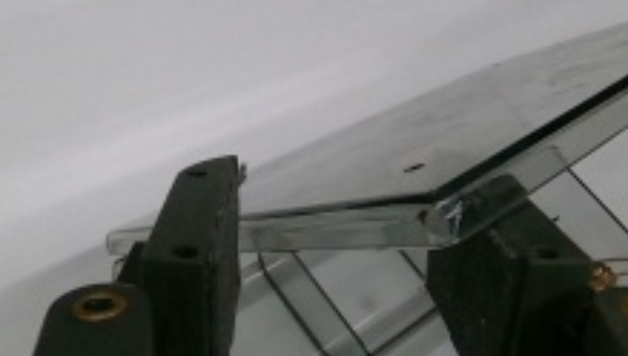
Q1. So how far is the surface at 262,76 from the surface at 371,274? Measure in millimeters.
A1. About 108 millimeters

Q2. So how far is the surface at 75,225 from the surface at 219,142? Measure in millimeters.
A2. About 71 millimeters

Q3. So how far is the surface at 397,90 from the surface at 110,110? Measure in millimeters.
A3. About 144 millimeters

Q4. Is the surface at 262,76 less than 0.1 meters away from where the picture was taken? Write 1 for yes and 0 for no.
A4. 0

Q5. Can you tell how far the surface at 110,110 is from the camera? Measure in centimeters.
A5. About 25.5 centimeters

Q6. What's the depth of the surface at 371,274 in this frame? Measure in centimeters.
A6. About 25.0 centimeters

